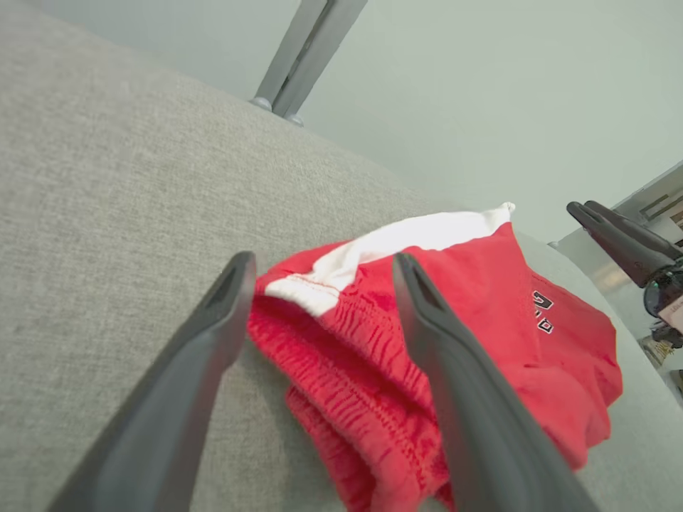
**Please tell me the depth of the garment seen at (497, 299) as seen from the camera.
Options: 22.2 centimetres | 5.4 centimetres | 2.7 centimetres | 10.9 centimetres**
22.2 centimetres

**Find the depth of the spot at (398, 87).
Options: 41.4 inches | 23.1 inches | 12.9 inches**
23.1 inches

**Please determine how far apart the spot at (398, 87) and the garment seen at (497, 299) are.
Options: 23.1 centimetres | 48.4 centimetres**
48.4 centimetres

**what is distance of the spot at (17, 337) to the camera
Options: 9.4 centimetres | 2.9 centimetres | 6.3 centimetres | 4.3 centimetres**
9.4 centimetres

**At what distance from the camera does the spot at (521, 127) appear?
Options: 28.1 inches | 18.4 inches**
28.1 inches

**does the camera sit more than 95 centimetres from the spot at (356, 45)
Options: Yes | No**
No

